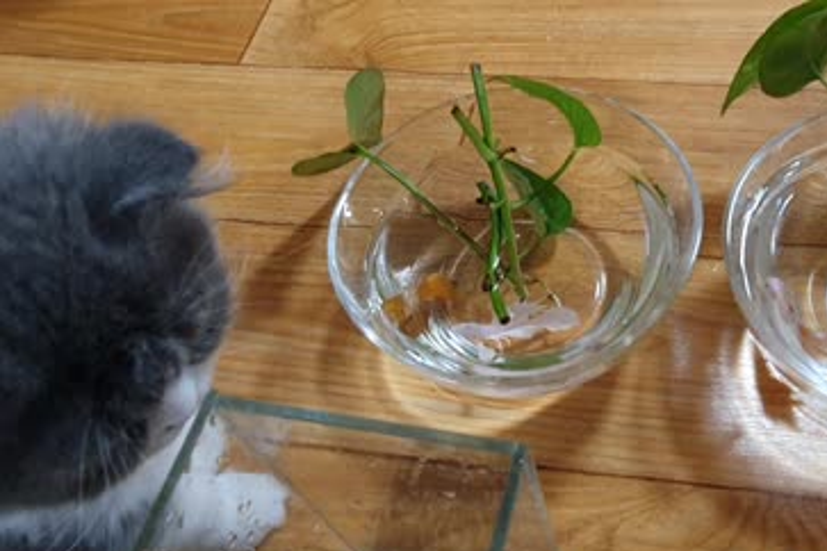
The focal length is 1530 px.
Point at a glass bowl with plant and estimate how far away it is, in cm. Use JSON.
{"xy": [509, 231], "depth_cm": 65.2}
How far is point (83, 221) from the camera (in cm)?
52.5
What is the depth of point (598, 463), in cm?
62.7
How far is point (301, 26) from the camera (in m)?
0.798
